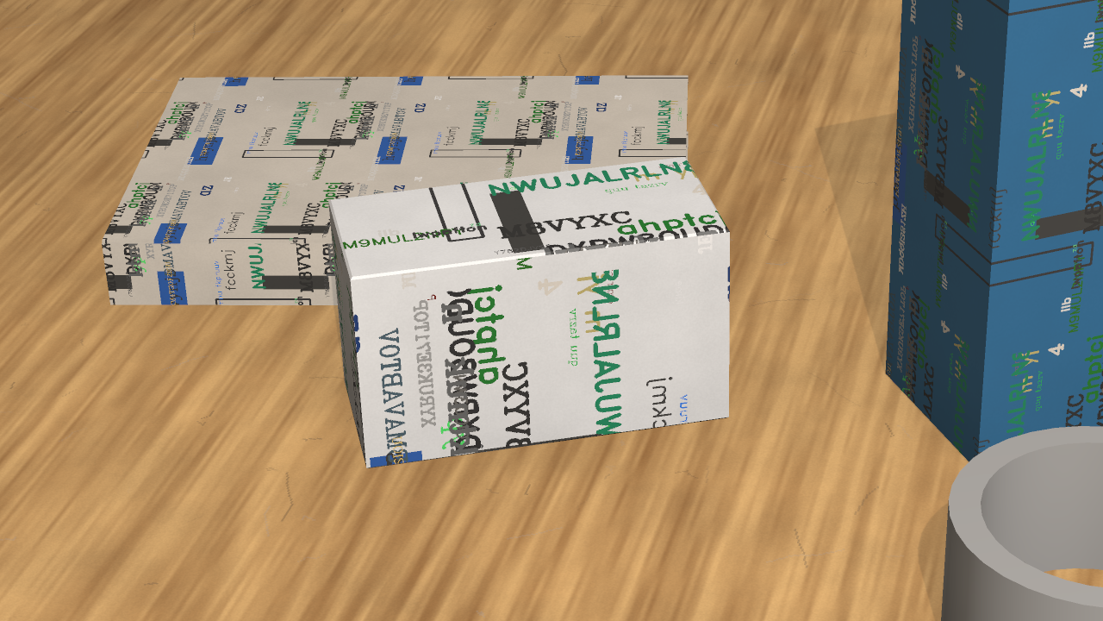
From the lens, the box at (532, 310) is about 79.9 cm away.
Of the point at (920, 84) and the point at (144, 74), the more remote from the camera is the point at (144, 74).
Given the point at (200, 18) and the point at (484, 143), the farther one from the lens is the point at (200, 18).
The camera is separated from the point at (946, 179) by 78.1 cm.
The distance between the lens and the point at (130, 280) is 91.8 cm.
